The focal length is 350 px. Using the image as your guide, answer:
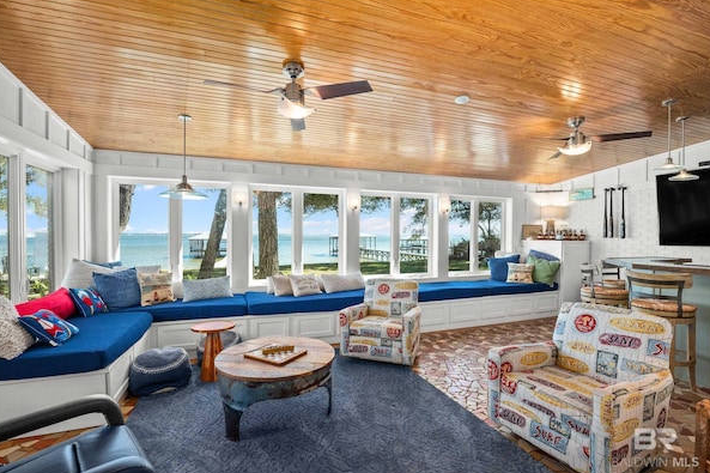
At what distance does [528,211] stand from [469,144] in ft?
10.4

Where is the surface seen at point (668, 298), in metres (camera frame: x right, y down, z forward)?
(2.87, 0.57, 3.25)

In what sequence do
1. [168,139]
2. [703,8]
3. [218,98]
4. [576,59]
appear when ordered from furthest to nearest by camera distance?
[168,139] → [218,98] → [576,59] → [703,8]

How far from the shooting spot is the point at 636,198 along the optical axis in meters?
5.83

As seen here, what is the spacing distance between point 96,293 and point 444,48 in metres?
4.17

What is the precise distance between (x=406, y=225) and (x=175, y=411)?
4576 mm

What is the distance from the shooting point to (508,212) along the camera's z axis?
23.3 ft

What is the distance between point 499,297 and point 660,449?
337 centimetres

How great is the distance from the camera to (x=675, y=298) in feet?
10.8

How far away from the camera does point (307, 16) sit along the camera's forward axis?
2.16 m

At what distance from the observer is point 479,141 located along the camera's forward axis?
4707 mm

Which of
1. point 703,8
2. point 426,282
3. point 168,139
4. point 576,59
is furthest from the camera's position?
point 426,282

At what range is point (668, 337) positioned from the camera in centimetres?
218

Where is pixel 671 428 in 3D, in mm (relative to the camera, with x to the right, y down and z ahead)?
(2346, 1423, 2636)

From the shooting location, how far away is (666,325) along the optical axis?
2209 millimetres

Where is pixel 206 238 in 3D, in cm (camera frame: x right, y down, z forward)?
(-219, 3, 510)

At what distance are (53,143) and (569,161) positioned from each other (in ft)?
22.8

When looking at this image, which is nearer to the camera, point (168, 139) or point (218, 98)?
point (218, 98)

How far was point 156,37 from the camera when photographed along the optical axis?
232cm

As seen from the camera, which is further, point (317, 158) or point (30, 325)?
point (317, 158)

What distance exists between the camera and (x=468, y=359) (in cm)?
405

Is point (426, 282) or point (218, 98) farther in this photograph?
point (426, 282)

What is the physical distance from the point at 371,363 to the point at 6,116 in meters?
3.94
